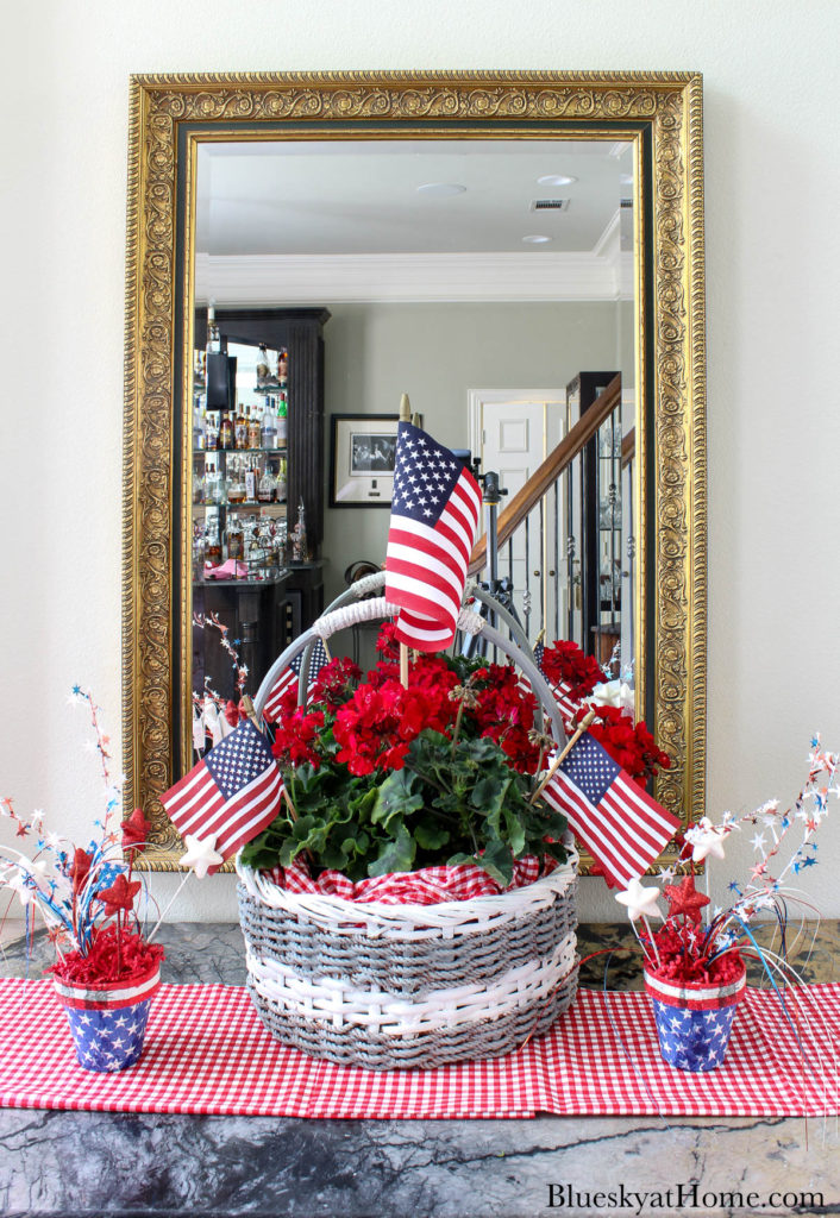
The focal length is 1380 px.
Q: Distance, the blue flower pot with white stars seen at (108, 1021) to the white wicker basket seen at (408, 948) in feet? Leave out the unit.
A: 1
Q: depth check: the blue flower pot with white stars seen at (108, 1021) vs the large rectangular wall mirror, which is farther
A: large rectangular wall mirror
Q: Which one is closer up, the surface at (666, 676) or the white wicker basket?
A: white wicker basket
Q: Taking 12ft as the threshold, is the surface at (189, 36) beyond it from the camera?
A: no
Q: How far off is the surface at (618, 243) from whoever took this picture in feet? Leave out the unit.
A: 5
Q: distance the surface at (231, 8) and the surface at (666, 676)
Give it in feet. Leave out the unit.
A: 3
